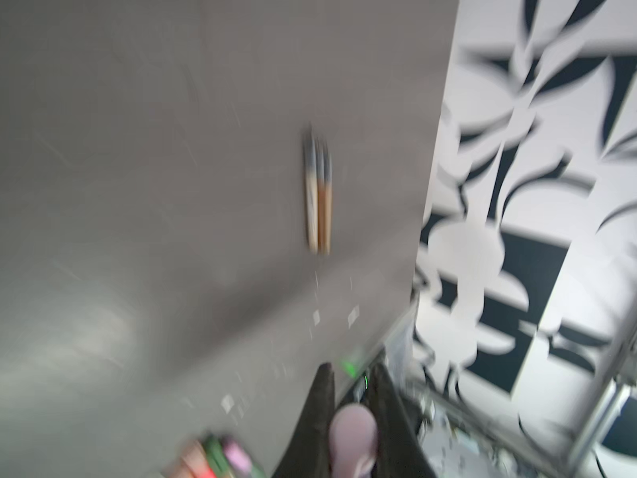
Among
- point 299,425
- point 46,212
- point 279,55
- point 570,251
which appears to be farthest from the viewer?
point 570,251

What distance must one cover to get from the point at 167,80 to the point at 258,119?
70 millimetres

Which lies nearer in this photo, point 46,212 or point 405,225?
point 46,212

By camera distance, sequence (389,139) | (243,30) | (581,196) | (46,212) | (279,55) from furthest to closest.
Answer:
(581,196) → (389,139) → (279,55) → (243,30) → (46,212)

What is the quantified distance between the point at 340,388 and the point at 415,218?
364 mm

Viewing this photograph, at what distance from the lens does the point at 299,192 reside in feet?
0.950

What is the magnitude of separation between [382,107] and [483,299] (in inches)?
21.08

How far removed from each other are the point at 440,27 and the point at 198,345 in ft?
1.873

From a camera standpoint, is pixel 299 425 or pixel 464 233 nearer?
pixel 299 425

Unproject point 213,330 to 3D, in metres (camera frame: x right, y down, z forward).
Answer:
(-0.093, 0.077, 0.256)

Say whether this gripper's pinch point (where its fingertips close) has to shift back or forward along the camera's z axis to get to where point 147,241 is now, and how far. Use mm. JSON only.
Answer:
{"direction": "forward", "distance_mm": 99}

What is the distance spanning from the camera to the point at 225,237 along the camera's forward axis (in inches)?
9.38

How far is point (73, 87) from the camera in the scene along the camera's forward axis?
0.149m

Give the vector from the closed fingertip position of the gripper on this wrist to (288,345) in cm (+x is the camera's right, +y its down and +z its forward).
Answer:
(-4.6, 7.9, 25.4)

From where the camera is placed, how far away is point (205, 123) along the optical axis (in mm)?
200

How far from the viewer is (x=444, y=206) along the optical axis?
2.107 feet

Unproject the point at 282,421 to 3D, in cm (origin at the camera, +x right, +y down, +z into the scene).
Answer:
(-4.7, 23.6, 38.6)

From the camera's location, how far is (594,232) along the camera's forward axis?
1.507ft

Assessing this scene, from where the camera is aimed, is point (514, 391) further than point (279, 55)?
Yes

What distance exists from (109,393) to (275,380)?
0.181 m

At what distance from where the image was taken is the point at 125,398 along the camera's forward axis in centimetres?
21.6

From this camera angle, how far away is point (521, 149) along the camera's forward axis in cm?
50.3

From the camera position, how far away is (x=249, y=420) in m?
0.331

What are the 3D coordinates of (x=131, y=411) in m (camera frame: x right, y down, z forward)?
(-0.139, 0.121, 0.222)

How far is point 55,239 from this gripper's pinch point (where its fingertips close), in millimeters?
173

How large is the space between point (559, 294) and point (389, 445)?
69.2cm

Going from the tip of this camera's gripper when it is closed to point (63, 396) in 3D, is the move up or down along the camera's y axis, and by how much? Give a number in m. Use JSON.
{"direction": "down", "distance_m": 0.043}
